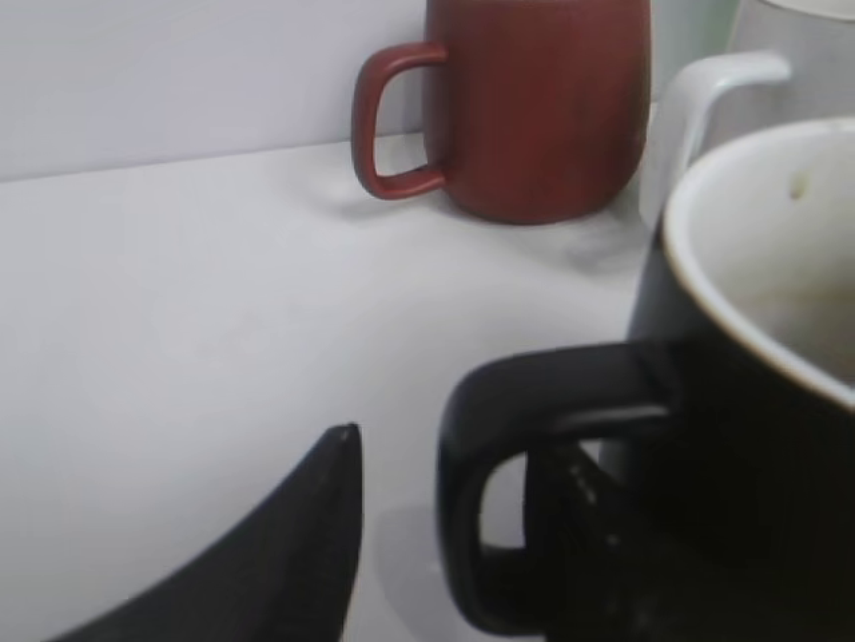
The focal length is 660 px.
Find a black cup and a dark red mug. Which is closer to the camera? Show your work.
Black cup: at (648, 531), depth ≈ 8.3 cm
Dark red mug: at (536, 99), depth ≈ 22.3 cm
Comparison: 8.3 < 22.3
Closer: black cup
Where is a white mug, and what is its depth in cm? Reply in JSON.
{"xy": [788, 67], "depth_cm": 17.3}
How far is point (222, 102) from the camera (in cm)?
32.2
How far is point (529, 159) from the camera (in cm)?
23.6
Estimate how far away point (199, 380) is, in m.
0.20
